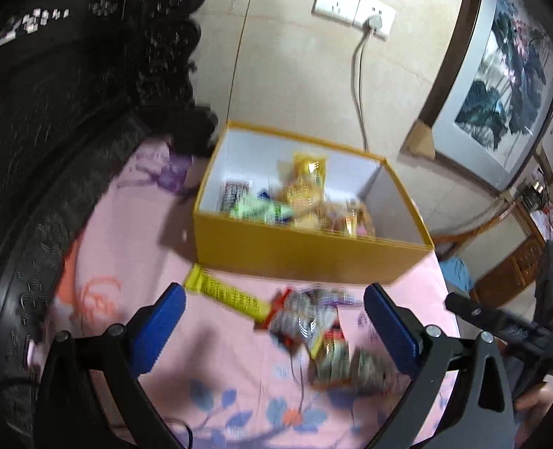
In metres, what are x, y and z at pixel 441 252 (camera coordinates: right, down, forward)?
(0.754, 0.129, 0.800)

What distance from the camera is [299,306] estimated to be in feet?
0.846

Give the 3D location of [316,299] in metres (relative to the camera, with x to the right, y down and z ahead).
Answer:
(0.049, 0.093, 0.259)

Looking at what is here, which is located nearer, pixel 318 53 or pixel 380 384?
pixel 380 384

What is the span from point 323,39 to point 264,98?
0.641 ft

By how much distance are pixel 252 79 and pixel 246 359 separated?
1.691 feet

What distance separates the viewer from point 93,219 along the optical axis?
10.89 inches

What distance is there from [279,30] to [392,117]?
1.140 ft

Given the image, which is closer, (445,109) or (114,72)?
(114,72)

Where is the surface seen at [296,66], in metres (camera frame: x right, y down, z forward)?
(0.044, -0.339, 0.387)

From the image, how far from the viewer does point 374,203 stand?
1.440 feet

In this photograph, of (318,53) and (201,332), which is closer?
(201,332)

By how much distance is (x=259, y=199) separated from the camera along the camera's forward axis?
0.331m

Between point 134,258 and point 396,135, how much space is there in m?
0.650

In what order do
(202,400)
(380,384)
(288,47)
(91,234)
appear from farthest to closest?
(288,47)
(91,234)
(380,384)
(202,400)

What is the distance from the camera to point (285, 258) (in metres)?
0.267

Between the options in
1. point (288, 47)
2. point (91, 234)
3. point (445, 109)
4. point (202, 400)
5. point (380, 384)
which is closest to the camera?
point (202, 400)

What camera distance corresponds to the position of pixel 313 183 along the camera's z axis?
0.353 m

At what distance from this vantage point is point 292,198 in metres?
0.328

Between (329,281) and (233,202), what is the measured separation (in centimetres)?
19.7

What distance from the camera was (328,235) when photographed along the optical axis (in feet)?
0.762

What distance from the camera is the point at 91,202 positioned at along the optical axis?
0.797 feet

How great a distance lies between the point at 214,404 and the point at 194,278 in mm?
167
